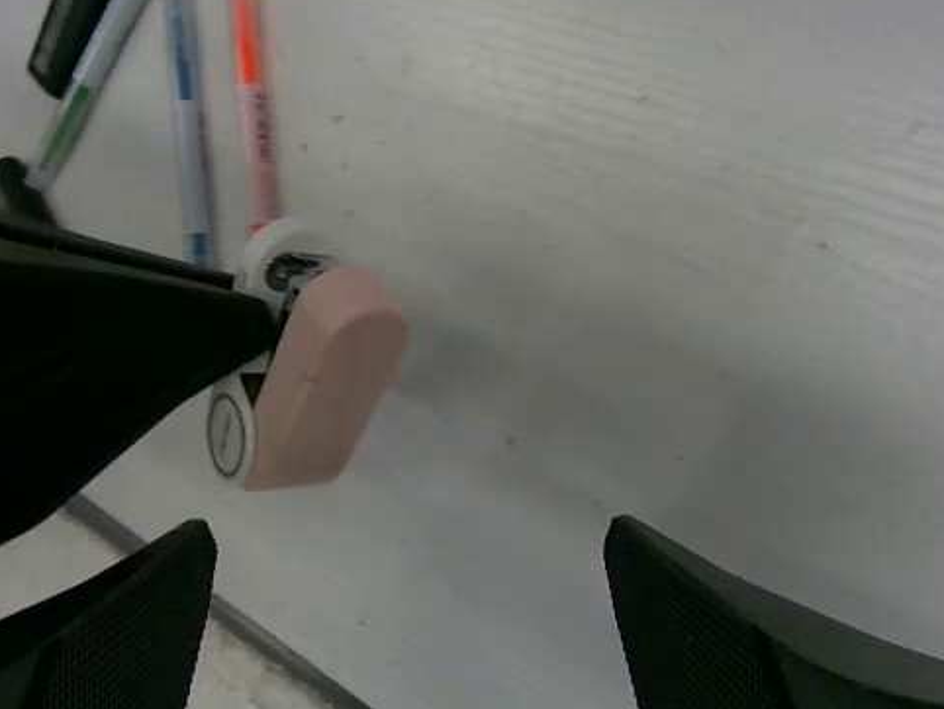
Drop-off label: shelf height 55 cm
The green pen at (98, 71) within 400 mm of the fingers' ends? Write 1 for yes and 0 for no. 1
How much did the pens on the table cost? Can't tell from the photo
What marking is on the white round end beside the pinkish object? A dark circle outline
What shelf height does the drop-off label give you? The label gives a shelf height of 55 cm.
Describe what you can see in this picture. Black gripper parts reach over a pale table, beside a pinkish block-like object with white rounded parts, and some pens lie at the upper left.
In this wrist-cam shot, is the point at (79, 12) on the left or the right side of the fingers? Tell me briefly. For the point at (79, 12), it's left.
